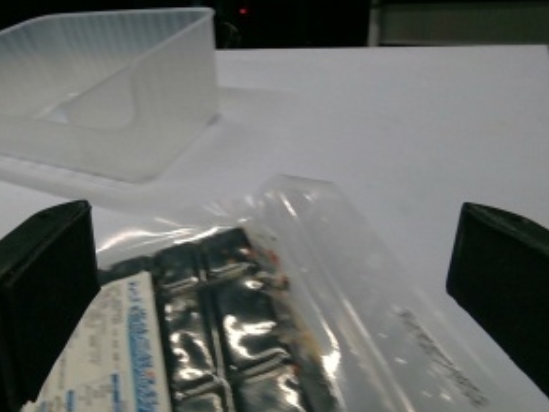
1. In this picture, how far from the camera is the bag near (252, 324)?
around 18.0 centimetres
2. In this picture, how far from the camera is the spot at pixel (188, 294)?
around 19.5 centimetres
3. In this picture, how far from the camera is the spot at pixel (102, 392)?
around 16.1 centimetres
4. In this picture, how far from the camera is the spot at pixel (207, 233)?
around 25.5 centimetres
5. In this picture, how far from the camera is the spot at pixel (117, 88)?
around 32.7 centimetres
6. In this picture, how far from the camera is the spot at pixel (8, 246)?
around 6.7 centimetres
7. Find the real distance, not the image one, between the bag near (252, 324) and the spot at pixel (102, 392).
around 6.8 centimetres
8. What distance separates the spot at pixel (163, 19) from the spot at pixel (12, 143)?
around 17.7 centimetres
